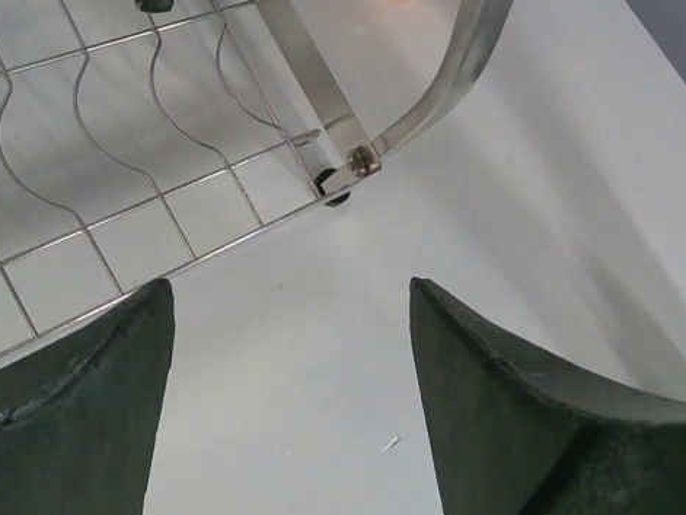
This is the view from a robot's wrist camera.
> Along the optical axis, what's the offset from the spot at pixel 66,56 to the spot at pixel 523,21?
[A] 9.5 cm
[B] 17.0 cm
[B] 17.0 cm
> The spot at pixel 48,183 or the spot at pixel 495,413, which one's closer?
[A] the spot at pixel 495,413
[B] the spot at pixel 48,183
[A] the spot at pixel 495,413
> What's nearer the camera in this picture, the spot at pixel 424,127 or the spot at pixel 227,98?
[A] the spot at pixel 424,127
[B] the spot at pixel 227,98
[A] the spot at pixel 424,127
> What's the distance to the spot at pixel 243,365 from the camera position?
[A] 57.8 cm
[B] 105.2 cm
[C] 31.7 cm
[C] 31.7 cm
